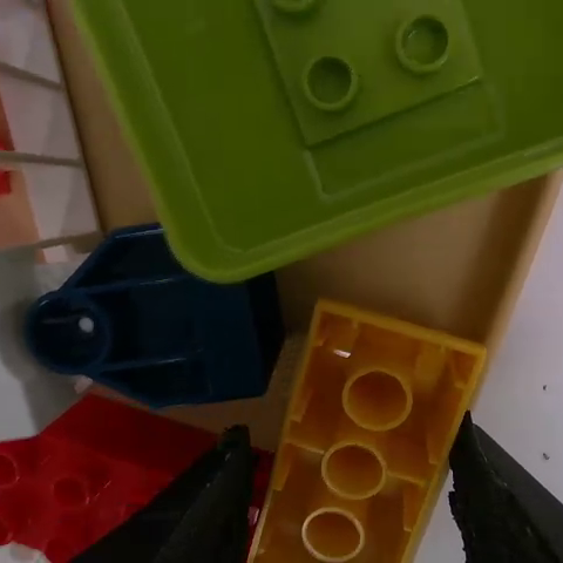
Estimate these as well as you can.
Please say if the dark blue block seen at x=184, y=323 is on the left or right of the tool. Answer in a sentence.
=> With respect to the fingers, the dark blue block seen at x=184, y=323 is located on the left.
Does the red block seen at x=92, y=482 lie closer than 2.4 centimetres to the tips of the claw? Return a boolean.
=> False
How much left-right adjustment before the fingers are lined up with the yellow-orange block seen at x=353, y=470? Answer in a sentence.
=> Compared with the fingertips, the yellow-orange block seen at x=353, y=470 sits off to the side by 0.1 centimetres to the right.
